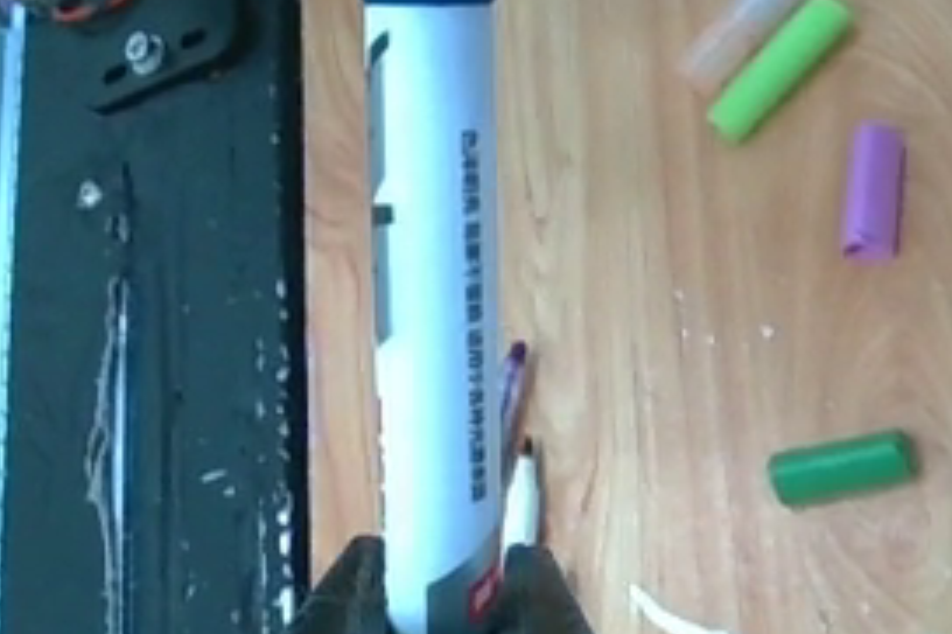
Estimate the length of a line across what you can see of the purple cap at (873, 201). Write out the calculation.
Real size ≈ 3.2 cm
Endpoints: (868, 255), (881, 123)
Size in the image = √((881 - 868)² + (255 - 123)²) = 133 px
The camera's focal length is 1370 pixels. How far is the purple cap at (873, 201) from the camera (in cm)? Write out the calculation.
Depth = focal length · real size / size in the image = 1370 · 3.2 / 133 = 33.0 cm
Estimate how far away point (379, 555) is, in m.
0.140
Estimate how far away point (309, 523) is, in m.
0.389
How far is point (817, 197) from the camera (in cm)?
33.2
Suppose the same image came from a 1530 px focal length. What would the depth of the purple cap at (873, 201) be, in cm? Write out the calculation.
Depth = focal length · real size / size in the image = 1530 · 3.2 / 133 = 36.8 cm
